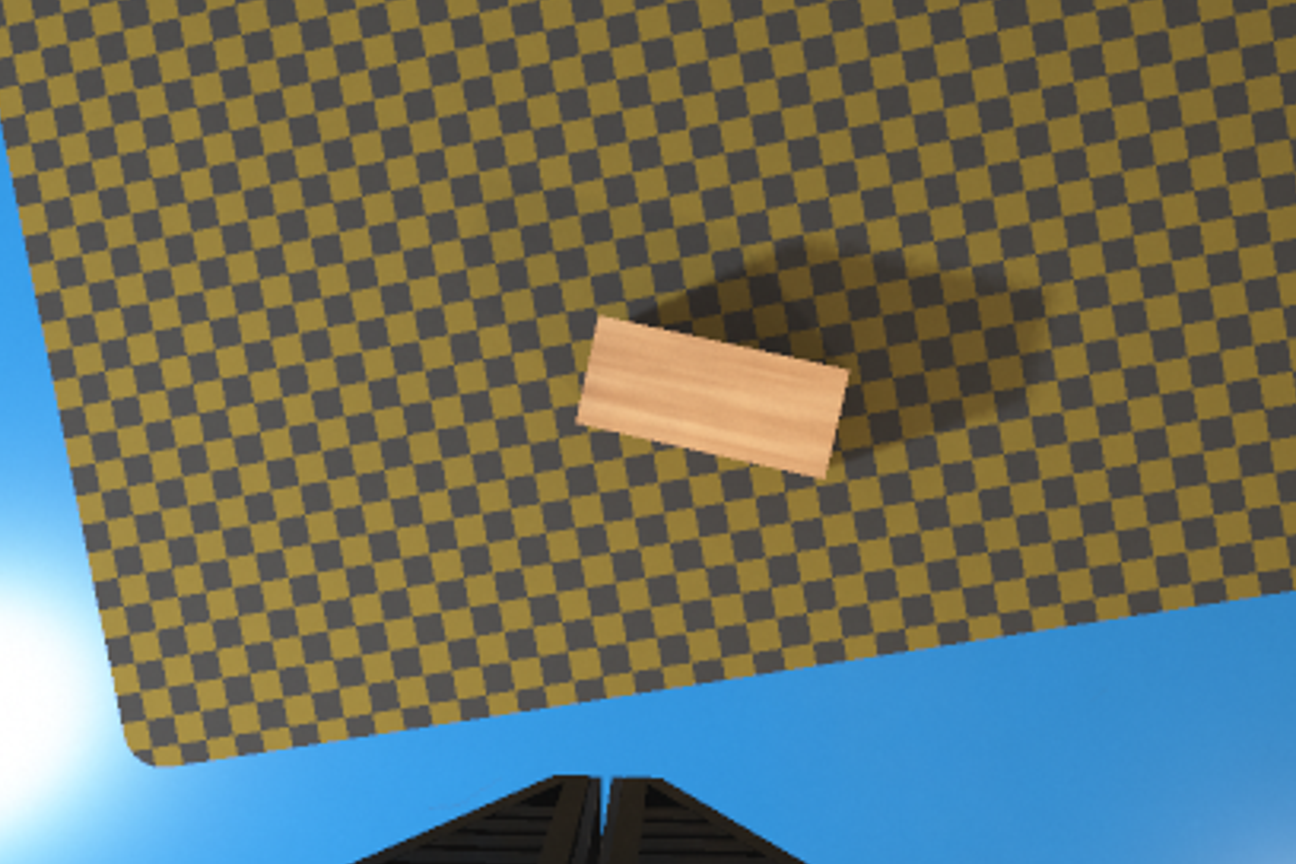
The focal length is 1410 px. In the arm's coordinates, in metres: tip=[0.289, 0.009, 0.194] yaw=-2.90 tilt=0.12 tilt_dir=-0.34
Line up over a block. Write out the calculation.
Block: pixel (713, 398)
Going straight down, the gripper lands at: (745, 547)
Gap right in the picture ≈ -0.007 m
Gap up in the picture ≈ 0.044 m
Picture right, in the arm's axes = (cos(yaw), sin(yaw)) = (cos(-2.90), sin(-2.90)) = (-0.971, -0.239)
Picture up, in the arm's axes = (-sin(yaw), cos(yaw)) = (0.239, -0.971)
Move = gap right × picture right + gap up × picture up = -0.007 × (-0.971, -0.239) + 0.044 × (0.239, -0.971) = (0.017, -0.041) m
New position = tip + move = (0.289, 0.009) + (0.017, -0.041) = (0.306, -0.032) m
Distance to move = √(0.017² + (-0.041)²) = 0.044 m
Lined up before moving (within 0.02 m)? 0.044 ≥ 0.02, so no
